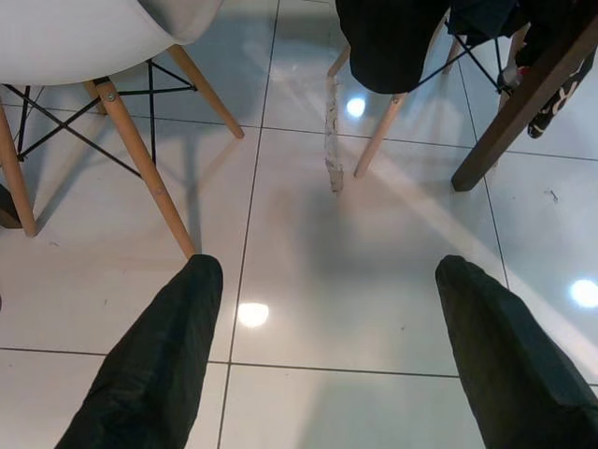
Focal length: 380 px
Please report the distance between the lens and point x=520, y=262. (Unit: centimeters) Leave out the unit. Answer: 81.4
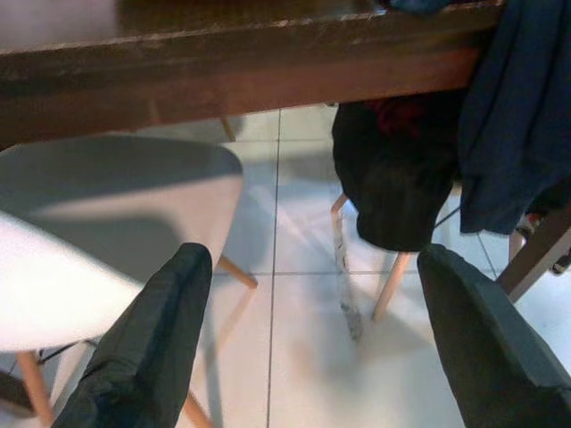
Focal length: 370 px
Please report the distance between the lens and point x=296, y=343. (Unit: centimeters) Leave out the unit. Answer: 77.7
